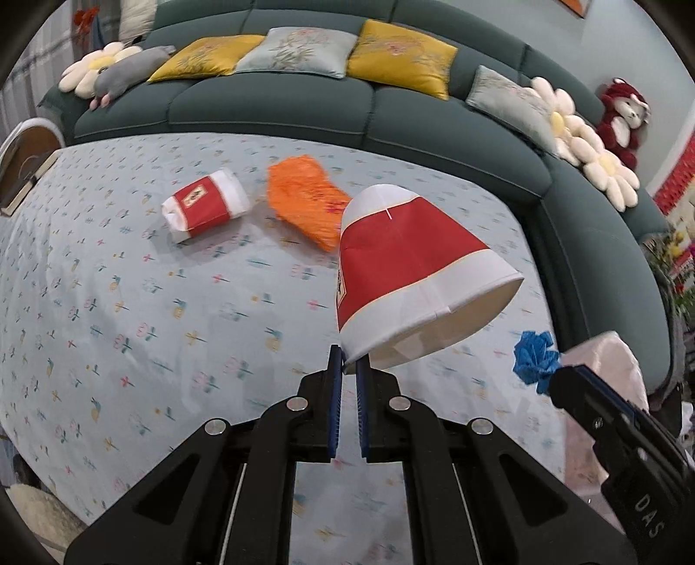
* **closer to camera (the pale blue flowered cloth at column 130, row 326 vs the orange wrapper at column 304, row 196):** the pale blue flowered cloth
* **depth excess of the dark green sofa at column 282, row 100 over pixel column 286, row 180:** 38.0cm
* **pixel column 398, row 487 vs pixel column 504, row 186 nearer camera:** pixel column 398, row 487
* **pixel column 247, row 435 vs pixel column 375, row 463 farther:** pixel column 375, row 463
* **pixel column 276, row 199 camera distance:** 27.3cm
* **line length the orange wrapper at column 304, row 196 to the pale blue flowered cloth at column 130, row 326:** 23.4cm
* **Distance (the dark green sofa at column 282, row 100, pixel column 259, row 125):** 10.7cm
